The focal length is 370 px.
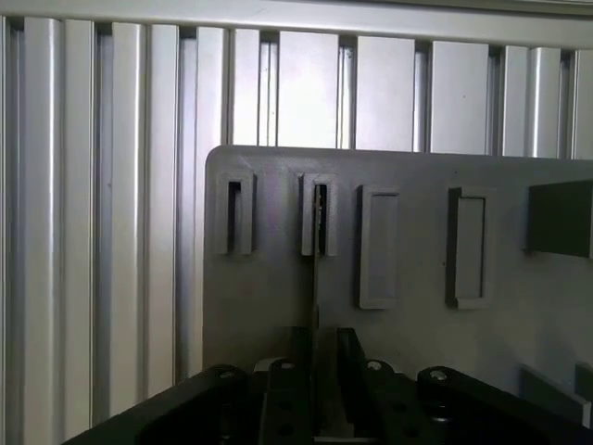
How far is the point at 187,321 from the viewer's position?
18.3cm

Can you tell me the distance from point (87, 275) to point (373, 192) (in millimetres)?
144

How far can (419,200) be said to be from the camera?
7.05 inches

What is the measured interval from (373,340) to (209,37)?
169 mm

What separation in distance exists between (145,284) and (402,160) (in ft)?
0.46

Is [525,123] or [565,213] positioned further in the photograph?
[525,123]

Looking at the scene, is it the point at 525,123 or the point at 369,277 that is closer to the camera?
the point at 369,277

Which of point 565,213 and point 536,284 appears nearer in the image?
point 565,213

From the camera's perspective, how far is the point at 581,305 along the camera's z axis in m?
0.19

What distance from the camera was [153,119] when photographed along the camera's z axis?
0.584ft

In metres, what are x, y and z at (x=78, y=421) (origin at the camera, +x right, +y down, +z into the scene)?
(-0.107, 0.096, 0.177)

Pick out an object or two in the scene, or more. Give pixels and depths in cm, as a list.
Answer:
- gray fixture (417, 344): 18.0 cm

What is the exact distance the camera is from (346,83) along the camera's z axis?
0.19 m

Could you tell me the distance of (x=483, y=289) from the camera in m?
0.17

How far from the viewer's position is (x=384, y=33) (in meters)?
0.18

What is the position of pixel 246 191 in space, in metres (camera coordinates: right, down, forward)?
(-0.020, -0.015, 0.152)

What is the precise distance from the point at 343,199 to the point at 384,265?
3.7cm

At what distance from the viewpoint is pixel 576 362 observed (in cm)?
18.8
